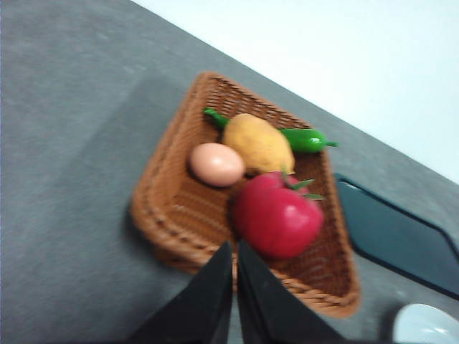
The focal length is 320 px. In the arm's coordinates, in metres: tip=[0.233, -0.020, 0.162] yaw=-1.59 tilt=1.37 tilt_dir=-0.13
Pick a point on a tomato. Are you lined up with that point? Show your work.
Tomato: pixel (277, 217)
Where the gripper would land if it went straight down: below the picture
Error right in the picture ≈ 0.071 m
Error up in the picture ≈ 0.115 m
Picture right, in the arm's axes = (cos(yaw), sin(yaw)) = (cos(-1.59), sin(-1.59)) = (-0.019, -1.000)
Picture up, in the arm's axes = (-sin(yaw), cos(yaw)) = (1.000, -0.019)
Move = error right * picture right + error up * picture up = 0.071 * (-0.019, -1.000) + 0.115 * (1.000, -0.019) = (0.114, -0.073) m
Target = tip + move = (0.233, -0.020) + (0.114, -0.073) = (0.347, -0.093) m
Distance to move = sqrt(0.114^2 + (-0.073)^2) = 0.135 m
Lined up (within 0.02 m)? 0.135 >= 0.02, so no
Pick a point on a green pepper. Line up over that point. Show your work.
Green pepper: pixel (305, 138)
Where the gripper would land if it went straight down: below the picture
Error right in the picture ≈ 0.129 m
Error up in the picture ≈ 0.286 m
Picture right, in the arm's axes = (cos(yaw), sin(yaw)) = (cos(-1.59), sin(-1.59)) = (-0.019, -1.000)
Picture up, in the arm's axes = (-sin(yaw), cos(yaw)) = (1.000, -0.019)
Move = error right * picture right + error up * picture up = 0.129 * (-0.019, -1.000) + 0.286 * (1.000, -0.019) = (0.284, -0.134) m
Target = tip + move = (0.233, -0.020) + (0.284, -0.134) = (0.517, -0.154) m
Distance to move = sqrt(0.284^2 + (-0.134)^2) = 0.314 m
Already lined up (within 0.02 m)? 0.314 >= 0.02, so no
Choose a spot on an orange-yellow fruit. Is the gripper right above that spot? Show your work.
Orange-yellow fruit: pixel (259, 142)
Where the gripper would land if it went straight down: below the picture
Error right in the picture ≈ 0.061 m
Error up in the picture ≈ 0.230 m
Picture right, in the arm's axes = (cos(yaw), sin(yaw)) = (cos(-1.59), sin(-1.59)) = (-0.019, -1.000)
Picture up, in the arm's axes = (-sin(yaw), cos(yaw)) = (1.000, -0.019)
Move = error right * picture right + error up * picture up = 0.061 * (-0.019, -1.000) + 0.230 * (1.000, -0.019) = (0.229, -0.065) m
Target = tip + move = (0.233, -0.020) + (0.229, -0.065) = (0.462, -0.085) m
Distance to move = sqrt(0.229^2 + (-0.065)^2) = 0.238 m
Lined up (within 0.02 m)? 0.238 >= 0.02, so no
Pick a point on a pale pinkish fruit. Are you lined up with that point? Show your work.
Pale pinkish fruit: pixel (216, 163)
Where the gripper would land if it went straight down: below the picture
Error right in the picture ≈ 0.020 m
Error up in the picture ≈ 0.189 m
Picture right, in the arm's axes = (cos(yaw), sin(yaw)) = (cos(-1.59), sin(-1.59)) = (-0.019, -1.000)
Picture up, in the arm's axes = (-sin(yaw), cos(yaw)) = (1.000, -0.019)
Move = error right * picture right + error up * picture up = 0.020 * (-0.019, -1.000) + 0.189 * (1.000, -0.019) = (0.189, -0.024) m
Target = tip + move = (0.233, -0.020) + (0.189, -0.024) = (0.422, -0.044) m
Distance to move = sqrt(0.189^2 + (-0.024)^2) = 0.191 m
Lined up (within 0.02 m)? 0.191 >= 0.02, so no
